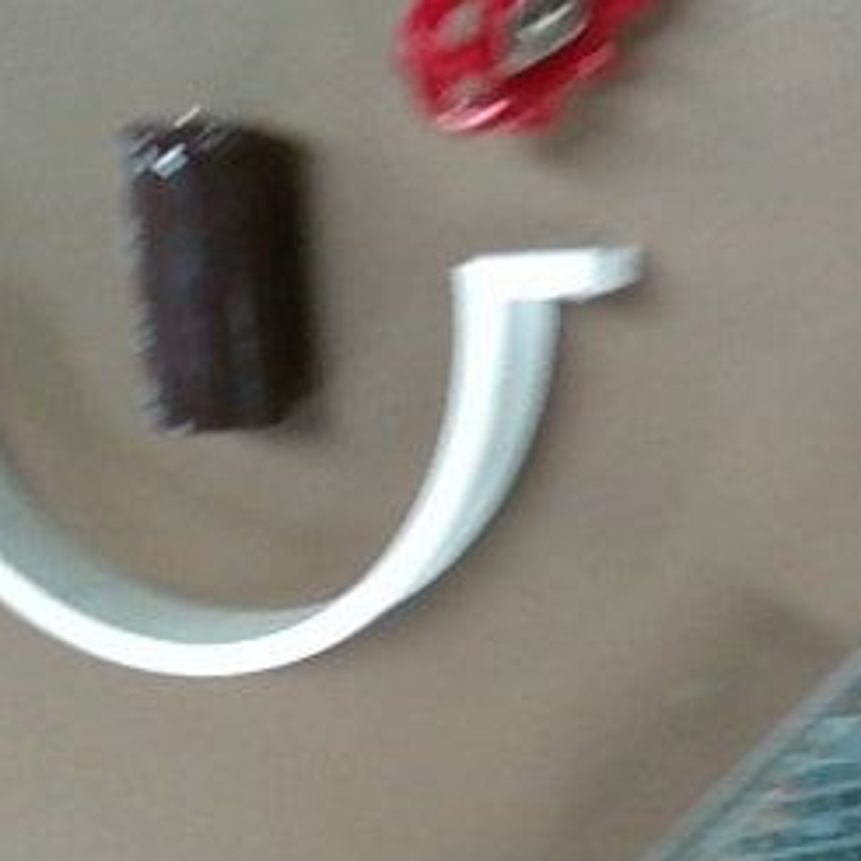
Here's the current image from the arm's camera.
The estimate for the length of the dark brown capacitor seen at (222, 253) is 0.06 m.
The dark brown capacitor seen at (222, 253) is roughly 0.04 m across.
